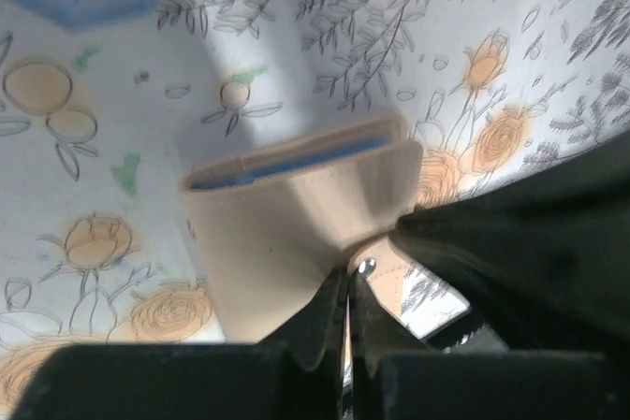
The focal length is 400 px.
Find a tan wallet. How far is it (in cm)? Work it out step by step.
Location: (300, 220)
Edge pixels: (201, 261), (415, 198)
Size in pixels = sqrt((415 - 201)^2 + (261 - 198)^2) = 223 px
Real size: about 7.6 cm
Depth = focal length * real size / size in pixels = 400 * 7.6 / 223 = 13.6 cm
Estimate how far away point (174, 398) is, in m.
0.03
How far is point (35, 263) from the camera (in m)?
0.11
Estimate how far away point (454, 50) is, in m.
0.13
